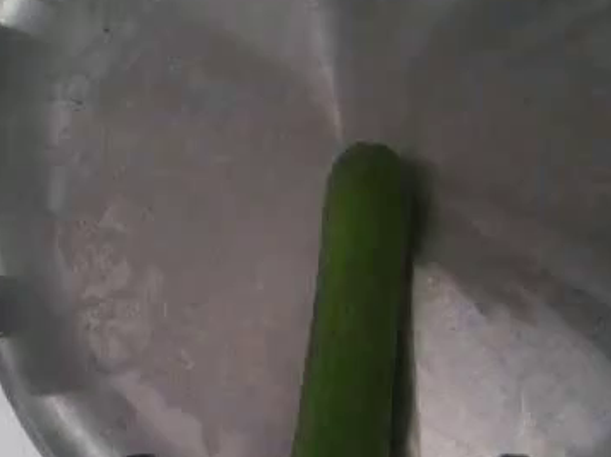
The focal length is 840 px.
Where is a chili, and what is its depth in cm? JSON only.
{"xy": [343, 415], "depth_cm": 20.8}
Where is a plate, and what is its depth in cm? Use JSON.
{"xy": [113, 262], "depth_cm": 26.4}
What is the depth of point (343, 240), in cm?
21.3
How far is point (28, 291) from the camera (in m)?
0.269
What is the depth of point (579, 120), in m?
0.207
